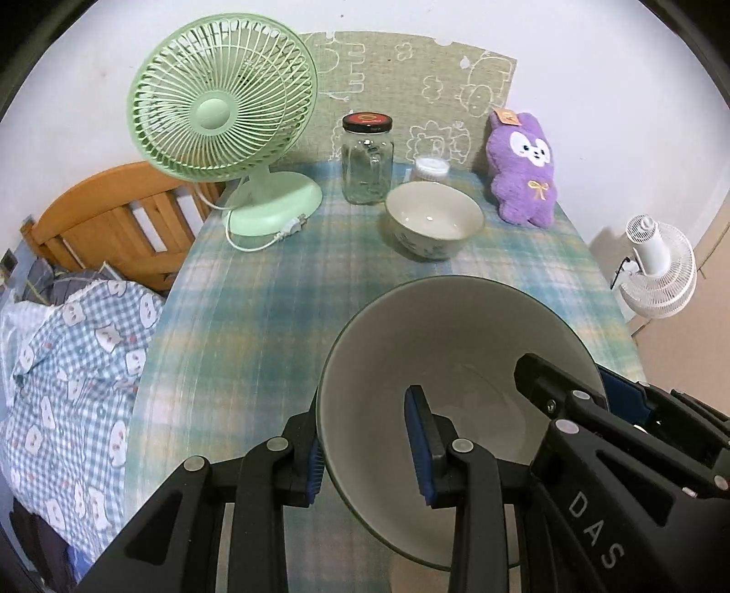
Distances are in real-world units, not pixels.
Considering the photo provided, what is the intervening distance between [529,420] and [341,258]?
0.972 ft

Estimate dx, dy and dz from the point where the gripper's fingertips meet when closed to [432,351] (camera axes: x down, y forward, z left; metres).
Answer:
(-0.019, 0.002, -0.031)

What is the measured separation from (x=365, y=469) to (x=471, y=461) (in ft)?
0.132

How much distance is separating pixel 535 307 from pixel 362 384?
0.292 feet

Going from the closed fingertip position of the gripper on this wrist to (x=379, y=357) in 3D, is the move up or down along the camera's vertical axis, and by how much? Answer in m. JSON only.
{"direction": "up", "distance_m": 0.018}

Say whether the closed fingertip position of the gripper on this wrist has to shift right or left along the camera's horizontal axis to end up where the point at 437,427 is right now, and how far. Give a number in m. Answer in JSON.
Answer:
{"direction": "right", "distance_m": 0.022}

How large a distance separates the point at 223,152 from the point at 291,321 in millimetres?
207

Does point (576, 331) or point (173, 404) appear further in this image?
point (576, 331)

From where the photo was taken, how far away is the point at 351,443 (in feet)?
0.301

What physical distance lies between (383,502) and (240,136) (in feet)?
1.049

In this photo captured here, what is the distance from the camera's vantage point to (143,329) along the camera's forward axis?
0.565 meters

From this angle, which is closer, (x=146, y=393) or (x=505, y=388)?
(x=505, y=388)

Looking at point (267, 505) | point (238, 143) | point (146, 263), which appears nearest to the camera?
point (267, 505)

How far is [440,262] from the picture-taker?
1.188ft

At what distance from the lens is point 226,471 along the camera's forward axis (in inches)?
2.59

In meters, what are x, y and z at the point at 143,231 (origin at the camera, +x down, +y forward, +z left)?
(-0.234, 0.556, 0.612)

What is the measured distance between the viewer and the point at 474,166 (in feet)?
1.596

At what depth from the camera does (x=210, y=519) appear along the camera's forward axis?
0.169 feet

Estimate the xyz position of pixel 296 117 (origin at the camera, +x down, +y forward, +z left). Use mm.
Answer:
(-221, 246, 79)

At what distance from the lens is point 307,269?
34.8 cm

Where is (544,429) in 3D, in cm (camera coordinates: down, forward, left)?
(5.7, 11.5, -9.0)

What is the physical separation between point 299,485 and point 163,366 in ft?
0.992

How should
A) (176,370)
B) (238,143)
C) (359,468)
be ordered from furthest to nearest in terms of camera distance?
1. (176,370)
2. (238,143)
3. (359,468)

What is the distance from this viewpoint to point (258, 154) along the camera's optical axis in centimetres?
26.4

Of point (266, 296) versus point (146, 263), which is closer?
point (266, 296)

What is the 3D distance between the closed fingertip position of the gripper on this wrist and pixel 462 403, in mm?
54

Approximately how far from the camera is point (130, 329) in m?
0.552
